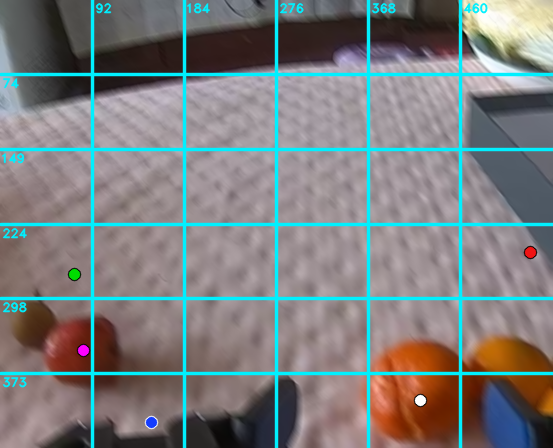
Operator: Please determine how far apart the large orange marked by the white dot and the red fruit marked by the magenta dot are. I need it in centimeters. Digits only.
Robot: 14.3
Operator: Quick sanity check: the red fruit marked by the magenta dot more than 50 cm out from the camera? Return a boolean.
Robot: false
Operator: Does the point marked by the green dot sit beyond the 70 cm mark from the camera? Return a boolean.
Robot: false
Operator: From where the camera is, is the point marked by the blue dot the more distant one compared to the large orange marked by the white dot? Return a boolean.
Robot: true
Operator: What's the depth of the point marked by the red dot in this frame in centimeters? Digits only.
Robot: 26.6
